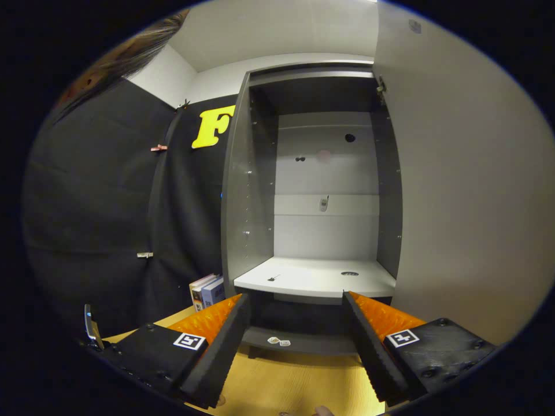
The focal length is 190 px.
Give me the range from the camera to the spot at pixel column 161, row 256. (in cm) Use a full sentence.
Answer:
The distance between the lens and the spot at pixel column 161, row 256 is 89.4 cm.
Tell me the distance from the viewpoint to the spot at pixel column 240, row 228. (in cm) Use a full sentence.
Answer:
The spot at pixel column 240, row 228 lies at roughly 40.8 cm from the camera.
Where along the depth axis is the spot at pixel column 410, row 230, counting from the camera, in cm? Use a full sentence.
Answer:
The spot at pixel column 410, row 230 lies at roughly 25.3 cm from the camera.
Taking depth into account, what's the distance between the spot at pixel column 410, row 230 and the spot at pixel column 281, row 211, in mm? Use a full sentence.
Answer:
The straight-line distance between the spot at pixel column 410, row 230 and the spot at pixel column 281, row 211 is 435 mm.
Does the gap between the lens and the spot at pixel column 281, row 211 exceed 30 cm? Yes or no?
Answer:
Yes.
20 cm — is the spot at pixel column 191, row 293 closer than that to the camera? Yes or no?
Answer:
No.
